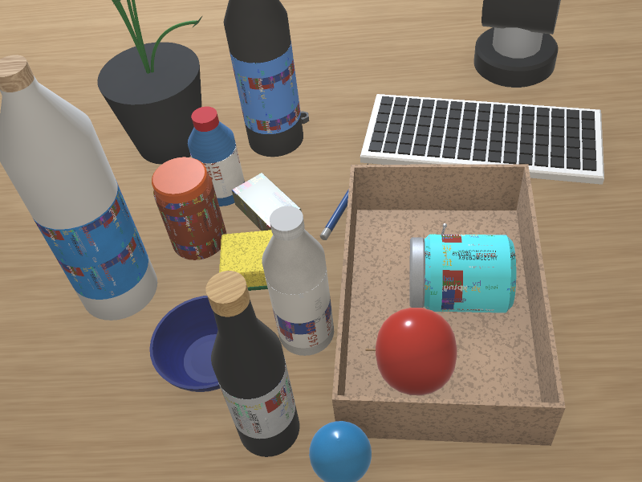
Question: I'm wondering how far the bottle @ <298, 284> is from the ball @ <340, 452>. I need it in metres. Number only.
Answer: 0.153

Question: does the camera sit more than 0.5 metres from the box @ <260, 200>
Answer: yes

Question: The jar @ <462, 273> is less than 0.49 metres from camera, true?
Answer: no

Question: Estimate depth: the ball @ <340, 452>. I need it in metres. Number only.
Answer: 0.615

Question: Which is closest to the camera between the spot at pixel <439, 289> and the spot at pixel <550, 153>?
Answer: spot at pixel <439, 289>

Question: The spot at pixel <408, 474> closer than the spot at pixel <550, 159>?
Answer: yes

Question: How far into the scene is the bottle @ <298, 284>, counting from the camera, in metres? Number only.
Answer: 0.651

